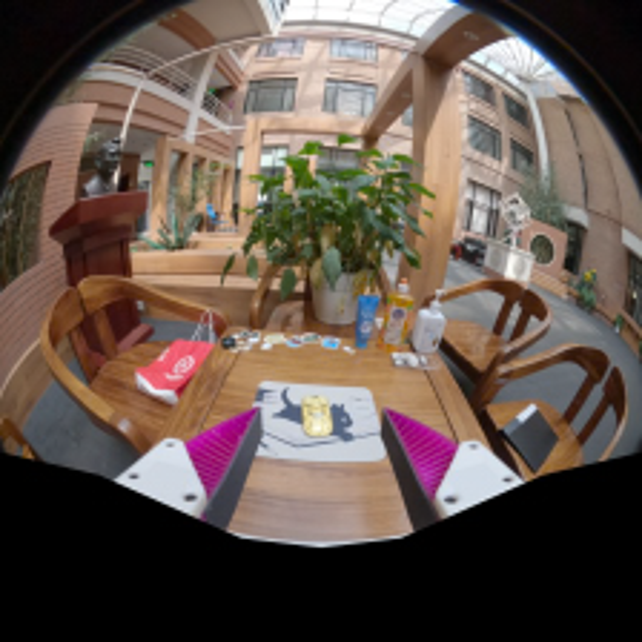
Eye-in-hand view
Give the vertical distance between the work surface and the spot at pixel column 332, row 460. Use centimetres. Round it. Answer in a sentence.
It's 0cm up.
